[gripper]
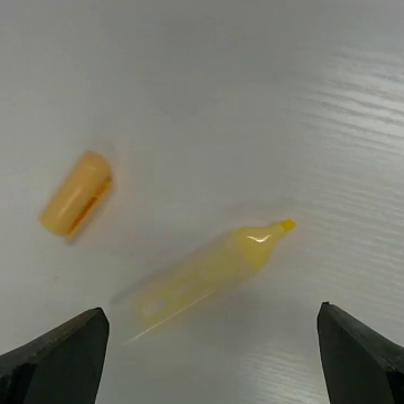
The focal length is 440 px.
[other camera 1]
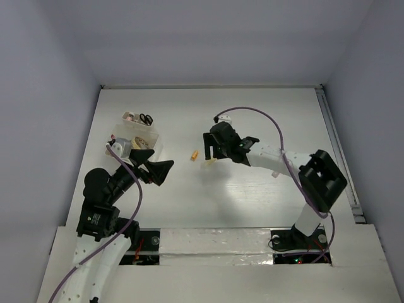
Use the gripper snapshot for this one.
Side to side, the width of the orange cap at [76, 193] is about 2.1 centimetres.
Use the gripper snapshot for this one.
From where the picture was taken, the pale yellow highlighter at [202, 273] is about 20.8 centimetres away.
